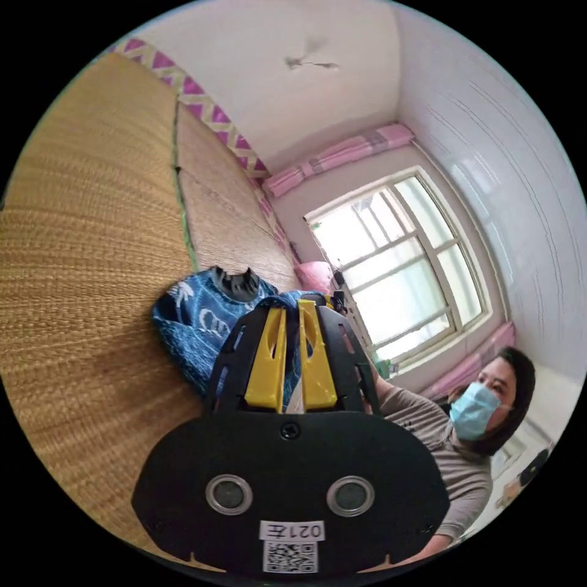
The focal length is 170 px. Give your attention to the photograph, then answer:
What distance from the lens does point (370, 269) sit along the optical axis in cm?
201.4

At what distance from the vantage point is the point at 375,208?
1967 mm

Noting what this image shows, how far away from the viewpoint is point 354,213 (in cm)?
203.6

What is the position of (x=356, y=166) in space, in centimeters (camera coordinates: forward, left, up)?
(179.4, -80.9, 173.2)

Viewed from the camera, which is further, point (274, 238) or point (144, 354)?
point (274, 238)

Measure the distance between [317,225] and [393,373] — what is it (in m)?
2.127

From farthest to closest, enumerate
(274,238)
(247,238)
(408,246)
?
(408,246) → (274,238) → (247,238)

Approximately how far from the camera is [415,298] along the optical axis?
1.882 metres

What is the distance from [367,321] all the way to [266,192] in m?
2.157

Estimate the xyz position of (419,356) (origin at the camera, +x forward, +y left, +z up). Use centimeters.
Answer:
(183.0, -160.5, -73.8)

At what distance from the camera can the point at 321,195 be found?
1940 mm

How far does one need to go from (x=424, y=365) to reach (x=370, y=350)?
28.90 inches

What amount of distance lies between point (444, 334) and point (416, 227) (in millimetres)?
1438

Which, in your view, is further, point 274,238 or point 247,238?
point 274,238

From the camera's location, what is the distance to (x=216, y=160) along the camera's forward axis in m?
0.852

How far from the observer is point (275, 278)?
0.902 m

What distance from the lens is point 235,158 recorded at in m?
1.478
